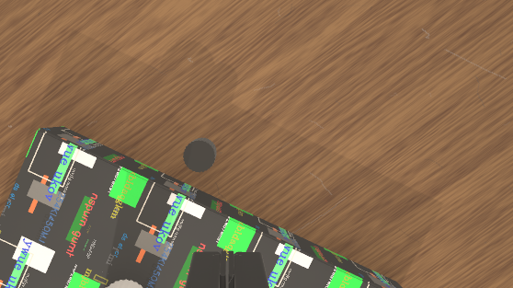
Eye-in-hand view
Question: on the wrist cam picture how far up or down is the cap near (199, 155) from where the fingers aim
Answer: 3.9 centimeters up

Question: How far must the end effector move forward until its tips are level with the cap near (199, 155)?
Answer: 5.2 centimeters

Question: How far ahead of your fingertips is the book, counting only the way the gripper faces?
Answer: 4.5 centimeters

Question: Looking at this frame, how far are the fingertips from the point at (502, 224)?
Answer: 17.8 centimeters

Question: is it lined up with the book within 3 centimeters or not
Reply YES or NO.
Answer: NO

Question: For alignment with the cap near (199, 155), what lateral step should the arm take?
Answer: 1.5 centimeters left

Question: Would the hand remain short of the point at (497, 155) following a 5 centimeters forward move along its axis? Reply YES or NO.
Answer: YES

